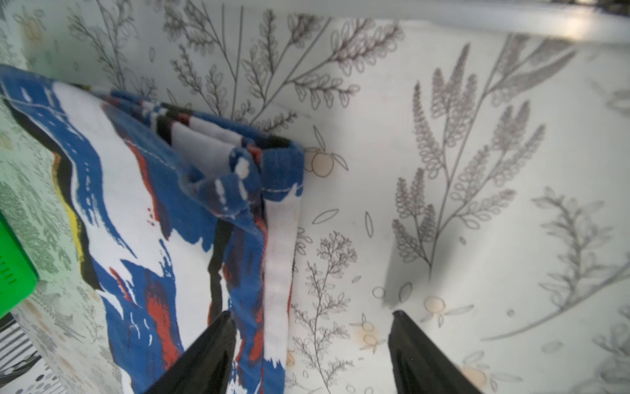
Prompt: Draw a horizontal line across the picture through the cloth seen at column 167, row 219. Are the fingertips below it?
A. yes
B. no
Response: A. yes

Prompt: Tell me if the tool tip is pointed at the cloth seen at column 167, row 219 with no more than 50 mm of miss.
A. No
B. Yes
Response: A. No

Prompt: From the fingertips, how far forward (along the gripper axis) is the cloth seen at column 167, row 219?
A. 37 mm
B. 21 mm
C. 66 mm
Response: A. 37 mm

